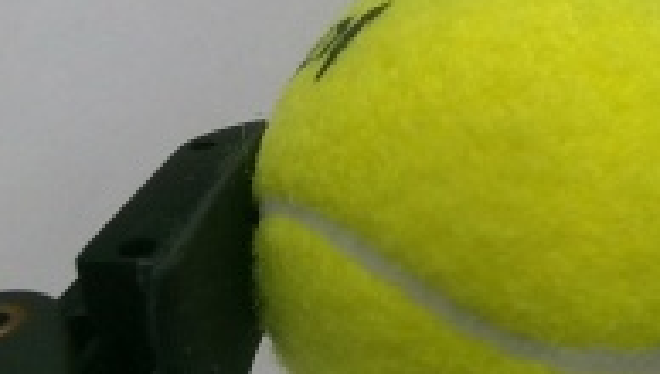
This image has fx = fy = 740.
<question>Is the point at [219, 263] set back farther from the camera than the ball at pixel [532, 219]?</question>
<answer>yes</answer>
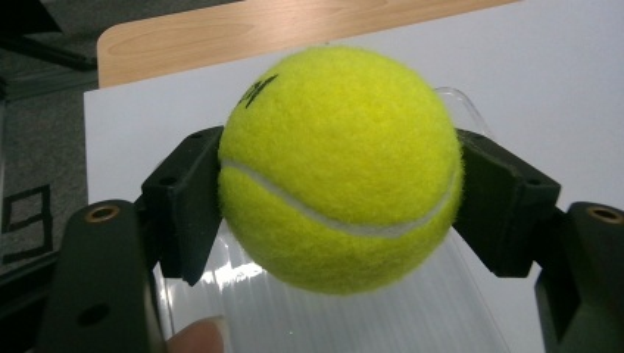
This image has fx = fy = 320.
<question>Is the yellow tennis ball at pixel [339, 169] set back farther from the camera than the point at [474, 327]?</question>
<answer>no</answer>
